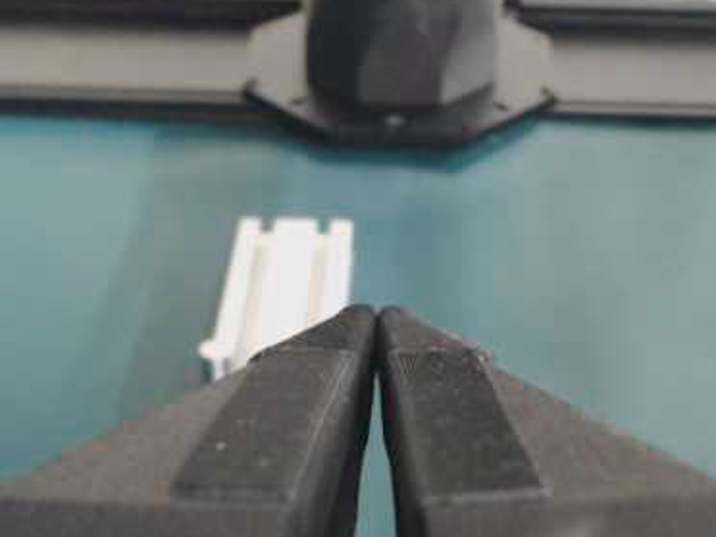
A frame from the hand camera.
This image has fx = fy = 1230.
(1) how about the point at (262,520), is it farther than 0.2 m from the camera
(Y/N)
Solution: N.
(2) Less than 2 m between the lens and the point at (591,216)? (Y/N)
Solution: Y.
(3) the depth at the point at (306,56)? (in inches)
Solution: ~33.3 in.
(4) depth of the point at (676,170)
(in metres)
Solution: ~0.808 m.
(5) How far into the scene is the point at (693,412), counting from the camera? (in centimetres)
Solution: ~57.3 cm.
